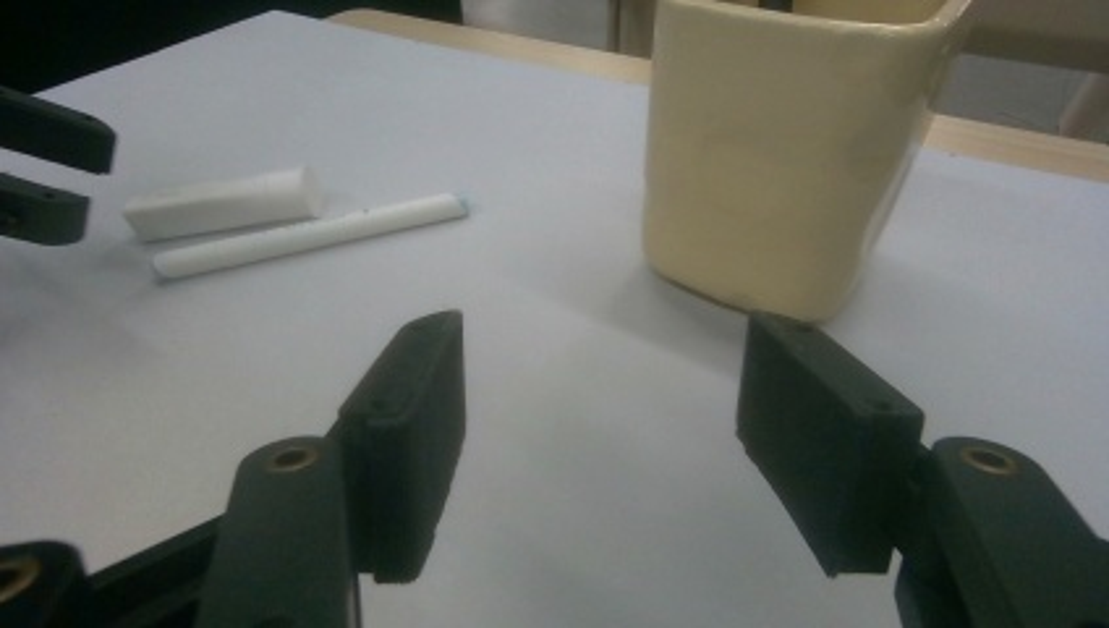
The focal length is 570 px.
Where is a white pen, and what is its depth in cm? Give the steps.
Pixel: (307, 236)
Endpoints: (156, 267), (466, 204)
Apparent span = sqrt((466 - 156)^2 + (267 - 204)^2) = 316 px
Real span ≈ 14.4 cm
Depth = focal length * real span / apparent span = 570 * 14.4 / 316 = 26.0 cm
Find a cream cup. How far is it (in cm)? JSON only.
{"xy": [785, 145], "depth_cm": 17.0}
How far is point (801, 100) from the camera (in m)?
0.159
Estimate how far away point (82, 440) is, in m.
0.200
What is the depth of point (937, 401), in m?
0.196
